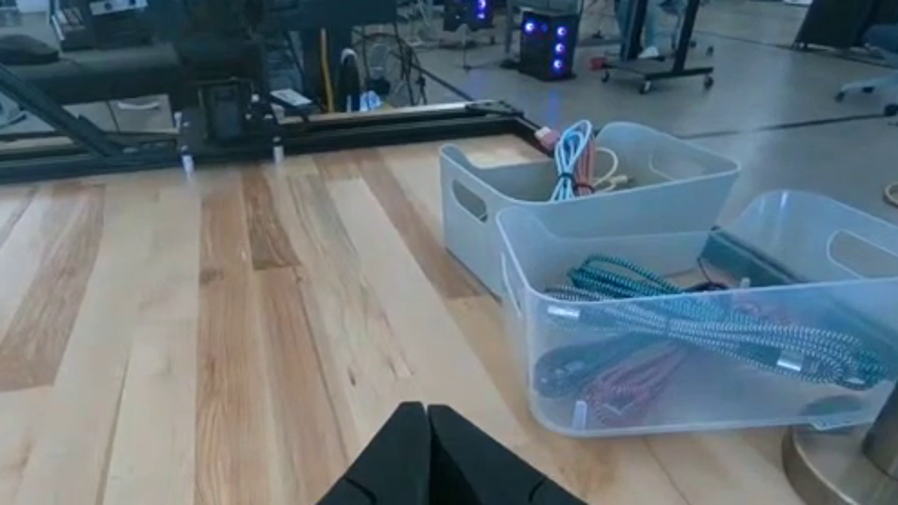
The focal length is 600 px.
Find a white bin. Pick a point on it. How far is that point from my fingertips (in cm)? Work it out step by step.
Where the fingertips would meet: pixel (430, 426), depth ≈ 10.9 cm
White bin: pixel (662, 193), depth ≈ 40.1 cm
Forward = object depth - fingertip depth = 40.1 - 10.9 = 29.2 cm
Right of the fingertips ≈ 18.7 cm
Down from the fingertips ≈ -10.9 cm
Distance = sqrt(forward^2 + right^2 + down^2) = sqrt(29.2^2 + 18.7^2 + (-10.9)^2) = 36.3 cm
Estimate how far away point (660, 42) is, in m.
4.186
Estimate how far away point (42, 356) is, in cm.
39.1
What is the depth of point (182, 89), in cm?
68.1
